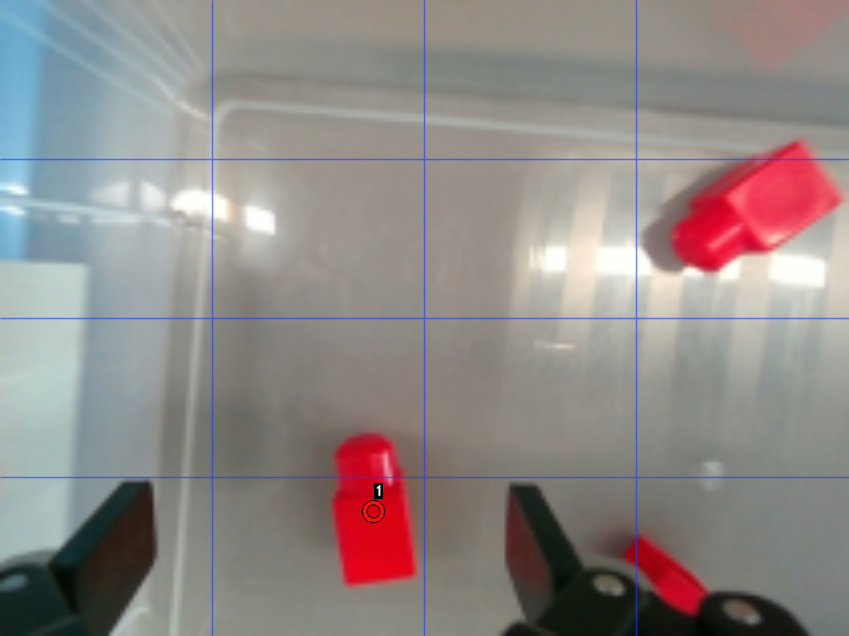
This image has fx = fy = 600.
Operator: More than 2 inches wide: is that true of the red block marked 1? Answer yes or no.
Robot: No.
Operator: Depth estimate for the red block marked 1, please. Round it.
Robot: About 10 inches.
